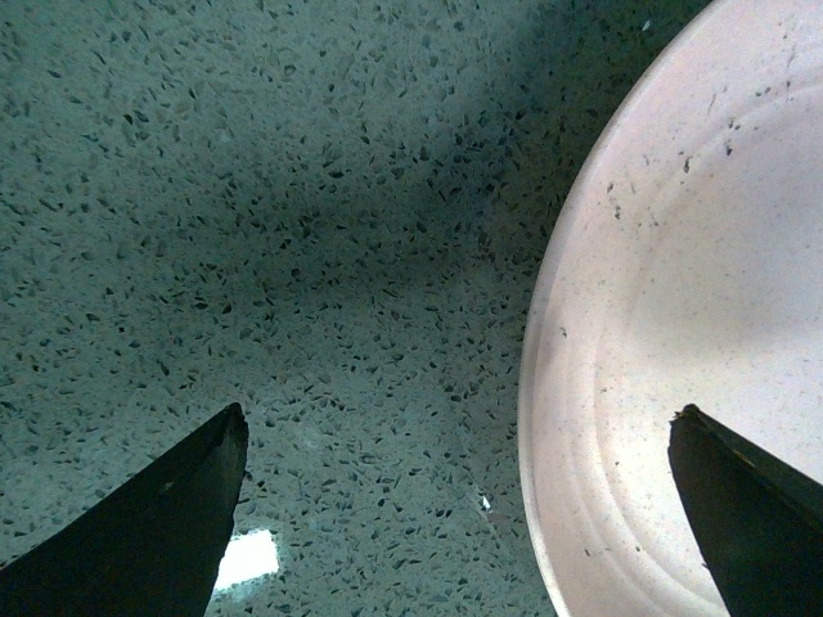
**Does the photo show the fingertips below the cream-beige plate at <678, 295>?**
Yes.

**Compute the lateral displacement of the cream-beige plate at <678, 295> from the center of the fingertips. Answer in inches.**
From here, 2.5 inches to the right.

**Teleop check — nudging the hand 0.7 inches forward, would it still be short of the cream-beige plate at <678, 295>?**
Yes.

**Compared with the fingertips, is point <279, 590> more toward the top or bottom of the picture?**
Point <279, 590> is nearer the bottom of the picture than the fingertips.

